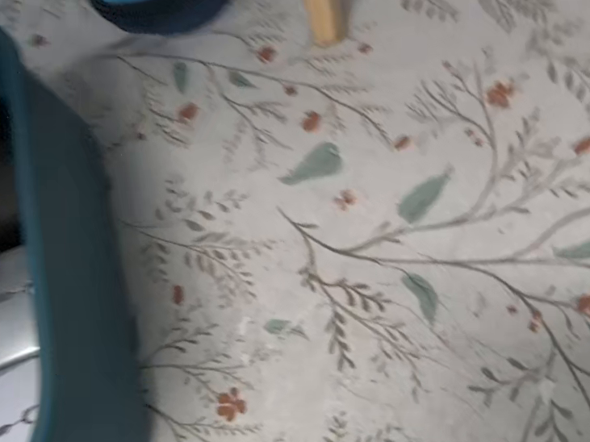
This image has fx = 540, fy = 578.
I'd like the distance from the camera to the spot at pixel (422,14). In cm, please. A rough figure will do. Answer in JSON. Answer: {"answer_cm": 29}
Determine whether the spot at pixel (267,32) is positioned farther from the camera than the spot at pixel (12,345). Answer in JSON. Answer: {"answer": true}
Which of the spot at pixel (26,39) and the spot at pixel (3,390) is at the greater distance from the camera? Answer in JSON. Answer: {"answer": "spot at pixel (26,39)"}
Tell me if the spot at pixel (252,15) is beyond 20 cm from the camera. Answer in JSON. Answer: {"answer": true}
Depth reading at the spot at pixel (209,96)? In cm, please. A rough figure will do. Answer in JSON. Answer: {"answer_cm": 33}
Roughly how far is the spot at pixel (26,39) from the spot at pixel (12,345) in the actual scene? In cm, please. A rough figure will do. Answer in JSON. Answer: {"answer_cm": 22}
